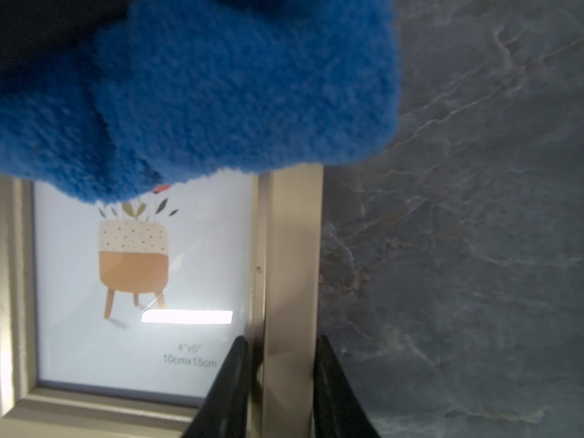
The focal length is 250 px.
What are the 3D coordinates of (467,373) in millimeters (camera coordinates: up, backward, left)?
(-56, -101, -68)

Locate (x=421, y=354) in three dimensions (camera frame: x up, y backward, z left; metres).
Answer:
(-0.050, -0.102, -0.051)

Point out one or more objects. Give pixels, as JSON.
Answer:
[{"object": "cloth", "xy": [190, 95]}]

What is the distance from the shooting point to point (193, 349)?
101 mm

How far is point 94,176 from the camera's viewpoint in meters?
0.058

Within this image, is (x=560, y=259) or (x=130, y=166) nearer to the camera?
(x=130, y=166)

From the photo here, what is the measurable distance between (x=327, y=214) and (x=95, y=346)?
11.3 centimetres

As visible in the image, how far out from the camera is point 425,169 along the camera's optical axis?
0.097 metres

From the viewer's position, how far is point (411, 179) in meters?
0.098

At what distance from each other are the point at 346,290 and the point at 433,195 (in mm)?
48

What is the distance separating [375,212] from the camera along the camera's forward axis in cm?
9.9

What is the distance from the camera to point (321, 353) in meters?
0.082

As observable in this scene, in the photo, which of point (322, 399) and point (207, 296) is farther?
point (207, 296)

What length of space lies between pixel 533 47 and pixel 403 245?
0.080 meters

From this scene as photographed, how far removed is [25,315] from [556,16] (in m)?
0.231

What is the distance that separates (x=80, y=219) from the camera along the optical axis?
0.095 metres

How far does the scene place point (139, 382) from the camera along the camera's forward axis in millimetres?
102
